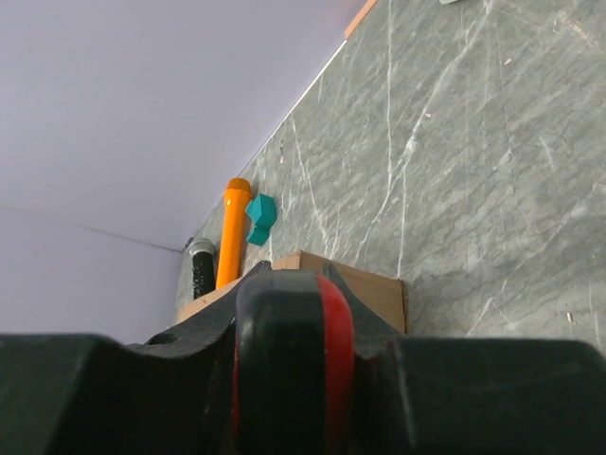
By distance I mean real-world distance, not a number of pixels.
Point (196, 118) is how far from point (491, 217)? Use a full sentence.
The direct distance between point (491, 217) and point (196, 118) works out to 580 mm.

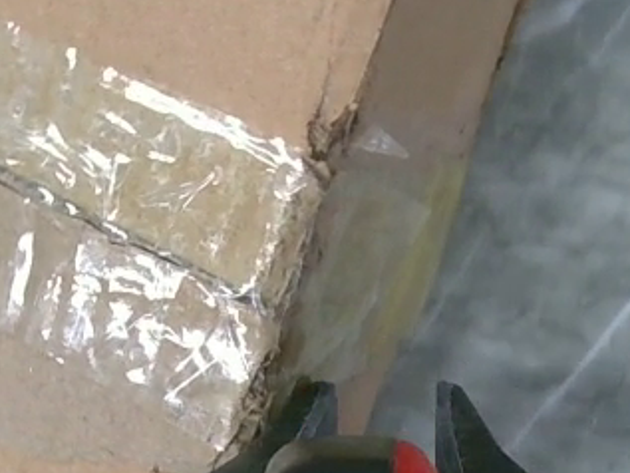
Point (416, 420) is how far from point (509, 283)? Use a full sentence.
The direct distance between point (509, 283) and point (416, 420) works out to 48 mm.

